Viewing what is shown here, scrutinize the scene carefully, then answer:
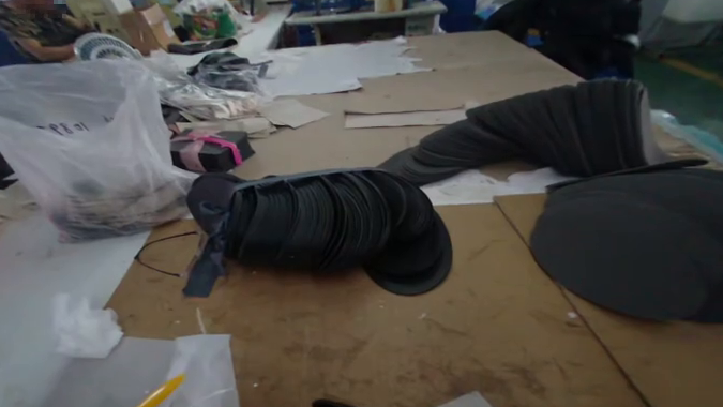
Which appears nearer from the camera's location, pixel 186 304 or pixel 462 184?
pixel 186 304

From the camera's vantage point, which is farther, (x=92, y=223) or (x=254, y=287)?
(x=92, y=223)

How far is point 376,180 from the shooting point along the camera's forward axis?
587 mm

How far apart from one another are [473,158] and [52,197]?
84.9 centimetres

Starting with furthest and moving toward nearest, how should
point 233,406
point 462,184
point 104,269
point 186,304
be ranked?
point 462,184, point 104,269, point 186,304, point 233,406

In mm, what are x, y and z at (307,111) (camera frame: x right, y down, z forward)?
(-177, -376, 1167)

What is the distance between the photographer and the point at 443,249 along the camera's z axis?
1.794 feet

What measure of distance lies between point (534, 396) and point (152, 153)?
760mm

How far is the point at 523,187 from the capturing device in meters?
0.752

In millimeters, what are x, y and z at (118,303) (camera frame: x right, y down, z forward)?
(-411, 221, 508)

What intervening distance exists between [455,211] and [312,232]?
1.085 ft

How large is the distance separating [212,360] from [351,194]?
1.233 feet

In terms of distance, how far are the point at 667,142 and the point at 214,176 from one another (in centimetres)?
104.5

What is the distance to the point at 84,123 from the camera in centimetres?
62.4

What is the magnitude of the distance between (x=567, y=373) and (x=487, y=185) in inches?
19.61

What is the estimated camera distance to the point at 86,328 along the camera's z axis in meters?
0.396

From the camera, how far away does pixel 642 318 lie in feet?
1.463

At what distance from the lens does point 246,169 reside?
87.4cm

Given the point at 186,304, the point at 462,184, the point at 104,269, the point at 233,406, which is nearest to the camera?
the point at 233,406

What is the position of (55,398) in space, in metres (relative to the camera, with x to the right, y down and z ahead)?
(-0.408, 0.339, 0.361)

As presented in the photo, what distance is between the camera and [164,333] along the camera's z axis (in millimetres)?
446

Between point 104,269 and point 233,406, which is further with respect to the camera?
point 104,269

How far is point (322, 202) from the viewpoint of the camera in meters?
0.518
